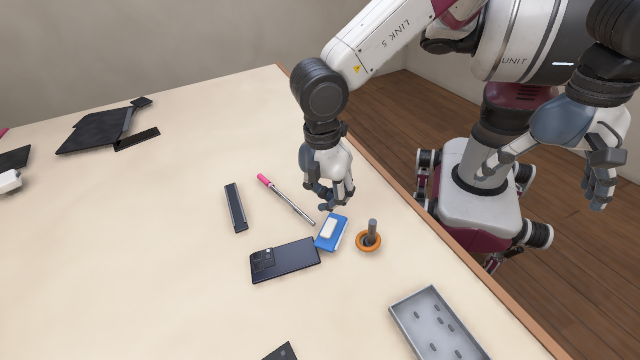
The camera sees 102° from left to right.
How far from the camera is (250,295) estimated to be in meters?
0.54

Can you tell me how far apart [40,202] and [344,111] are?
2233 mm

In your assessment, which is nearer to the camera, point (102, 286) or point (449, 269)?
point (449, 269)

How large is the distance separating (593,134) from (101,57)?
9.124 ft

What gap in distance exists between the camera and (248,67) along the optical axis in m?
2.48

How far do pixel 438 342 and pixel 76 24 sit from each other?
275.8cm

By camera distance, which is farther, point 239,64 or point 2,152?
point 239,64

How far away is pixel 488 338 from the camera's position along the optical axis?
0.45 m

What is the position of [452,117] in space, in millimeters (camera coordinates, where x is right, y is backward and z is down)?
(1193, -2342, -563)

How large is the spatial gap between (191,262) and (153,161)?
49.8cm

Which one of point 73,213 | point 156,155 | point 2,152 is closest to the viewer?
point 73,213

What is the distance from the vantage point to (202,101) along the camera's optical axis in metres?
1.25

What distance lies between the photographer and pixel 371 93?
2819 millimetres

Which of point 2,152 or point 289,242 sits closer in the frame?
point 289,242

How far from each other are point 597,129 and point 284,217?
58.7 centimetres

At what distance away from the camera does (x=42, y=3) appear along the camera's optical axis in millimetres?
1724

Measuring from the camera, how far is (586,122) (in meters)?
0.31

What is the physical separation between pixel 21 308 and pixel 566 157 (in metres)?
2.75

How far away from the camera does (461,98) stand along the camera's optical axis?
2.57 m

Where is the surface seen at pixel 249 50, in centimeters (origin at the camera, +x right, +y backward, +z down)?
(-64.9, -239.6, -119.3)

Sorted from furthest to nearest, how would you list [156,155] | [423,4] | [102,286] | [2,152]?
[2,152]
[156,155]
[102,286]
[423,4]

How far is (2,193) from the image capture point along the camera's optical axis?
2.754 ft

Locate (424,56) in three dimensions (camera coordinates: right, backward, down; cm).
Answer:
(114.8, -285.7, -135.6)
